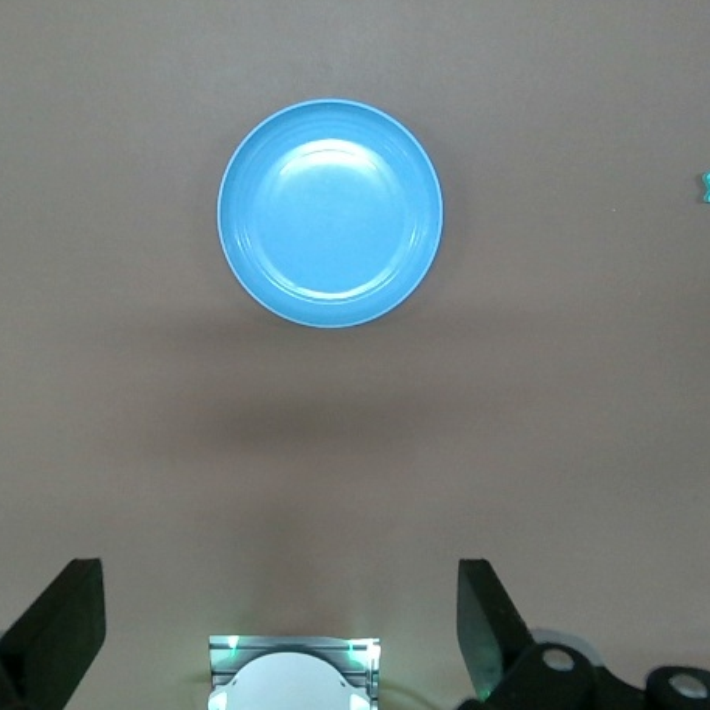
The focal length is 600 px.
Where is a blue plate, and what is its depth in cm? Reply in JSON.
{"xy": [331, 201], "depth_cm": 54.0}
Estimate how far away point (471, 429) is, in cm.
60.5
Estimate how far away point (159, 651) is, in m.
0.687
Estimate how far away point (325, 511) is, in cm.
63.3
